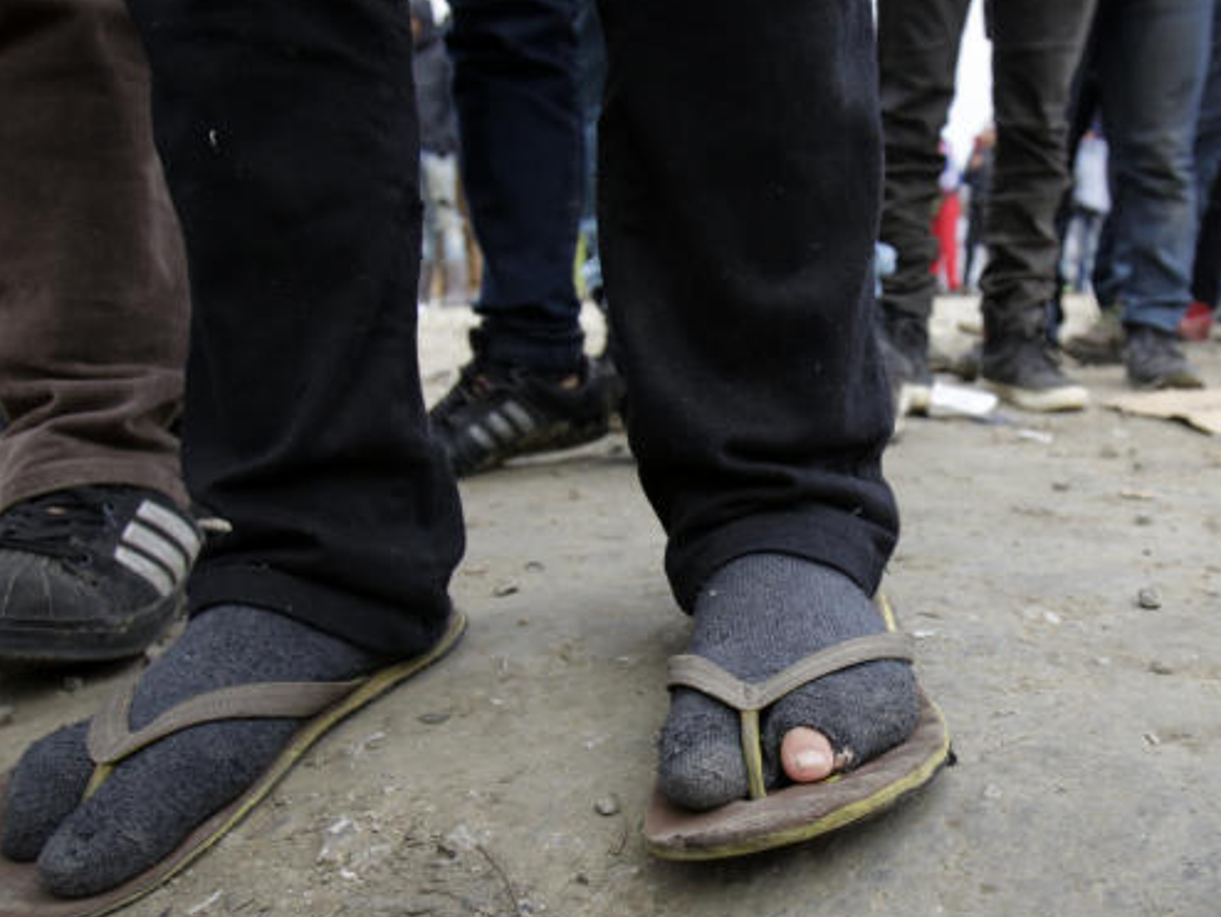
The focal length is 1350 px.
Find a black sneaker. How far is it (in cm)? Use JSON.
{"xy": [60, 584], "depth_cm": 74.4}
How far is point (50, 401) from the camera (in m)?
0.848
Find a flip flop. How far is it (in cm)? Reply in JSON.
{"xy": [109, 742], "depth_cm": 57.0}
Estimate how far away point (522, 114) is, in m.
1.232
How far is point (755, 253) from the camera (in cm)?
64.2
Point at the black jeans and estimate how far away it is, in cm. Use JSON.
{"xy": [1024, 45], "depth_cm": 161.8}
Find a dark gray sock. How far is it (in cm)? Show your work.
Location: (174, 762)
Edge pixels: (11, 856), (312, 629)
Size in the image = sqrt((312 - 11)^2 + (856 - 629)^2) = 377 px
Real size: about 16.0 cm
Depth = focal length * real size / size in the image = 1350 * 16.0 / 377 = 57.3 cm
